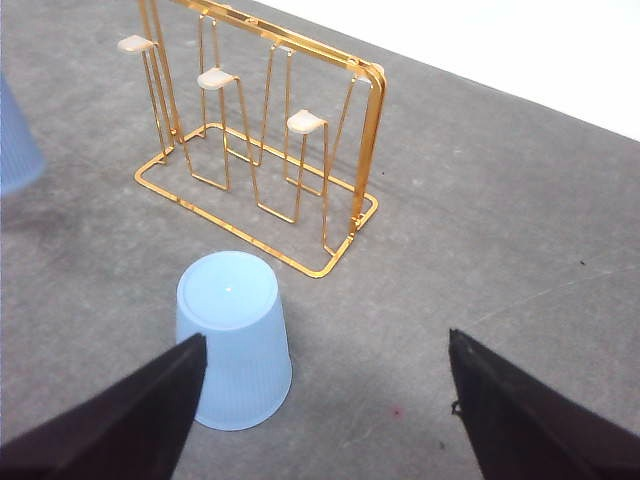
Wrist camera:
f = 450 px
- From the camera's point of view, is the surface at column 339, row 141 or the surface at column 120, row 201 farther away? Tell me briefly.
- That would be the surface at column 339, row 141.
- From the camera's point of view, is the surface at column 434, row 456 or the surface at column 486, row 426 farther away? Tell me briefly.
- That would be the surface at column 434, row 456.
- From the camera's point of view, is the surface at column 57, row 274 or the surface at column 281, row 88 farther away? Tell me briefly.
- That would be the surface at column 281, row 88.
- I'd like the distance from the camera to the surface at column 111, row 448. Tell me briefly.
- Maybe 78 millimeters.
